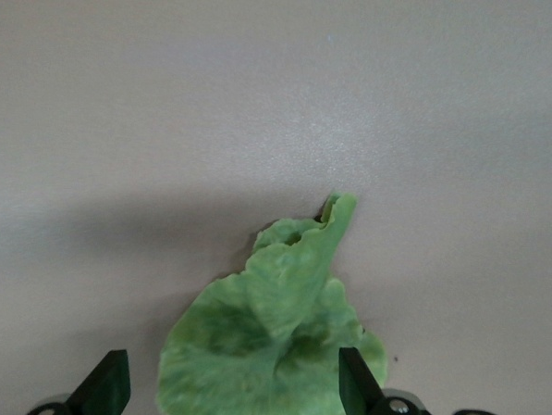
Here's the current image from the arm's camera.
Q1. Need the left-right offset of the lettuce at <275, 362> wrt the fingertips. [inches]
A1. Right by 0.8 inches.

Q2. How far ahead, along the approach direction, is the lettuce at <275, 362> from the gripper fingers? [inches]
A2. 0.9 inches.

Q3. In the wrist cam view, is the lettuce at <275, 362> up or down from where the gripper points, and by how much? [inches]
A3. Down by 0.7 inches.

